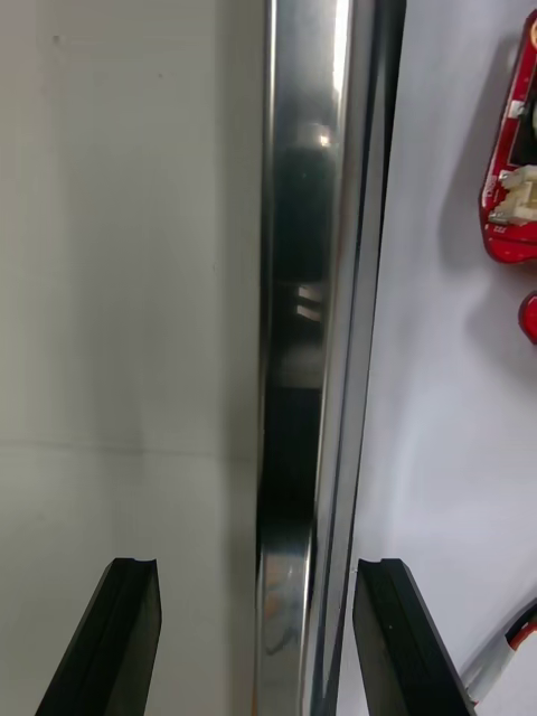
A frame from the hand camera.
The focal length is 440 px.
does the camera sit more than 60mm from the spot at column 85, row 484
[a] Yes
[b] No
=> a
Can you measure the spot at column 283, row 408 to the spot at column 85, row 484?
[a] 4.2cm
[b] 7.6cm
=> b
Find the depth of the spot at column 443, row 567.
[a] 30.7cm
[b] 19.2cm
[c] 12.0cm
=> c
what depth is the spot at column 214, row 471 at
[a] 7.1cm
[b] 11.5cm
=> b
